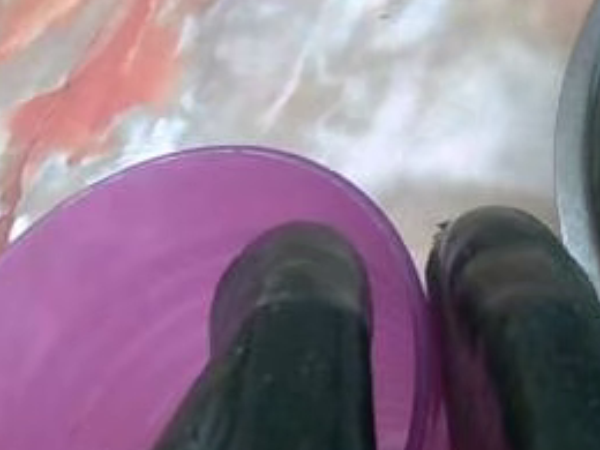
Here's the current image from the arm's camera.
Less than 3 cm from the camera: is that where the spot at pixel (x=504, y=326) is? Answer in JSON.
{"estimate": false}
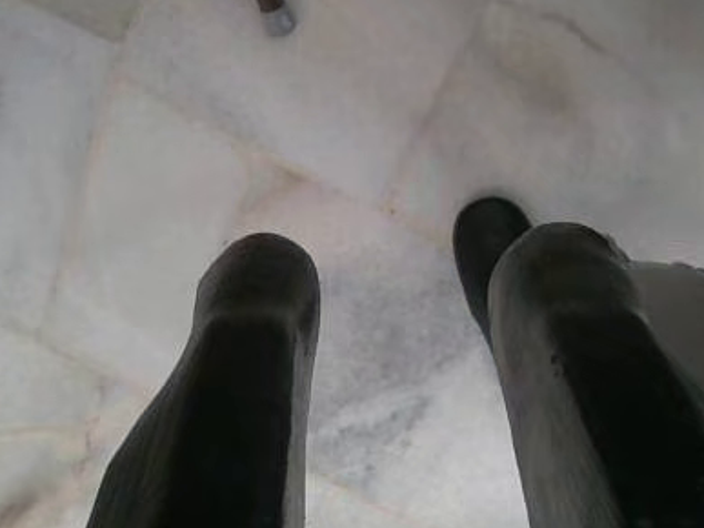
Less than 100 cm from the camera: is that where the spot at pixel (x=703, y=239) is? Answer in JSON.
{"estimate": true}
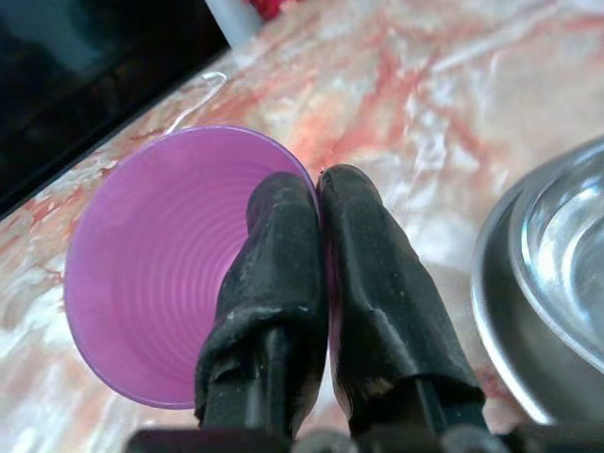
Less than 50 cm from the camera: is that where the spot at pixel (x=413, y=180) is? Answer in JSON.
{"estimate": true}
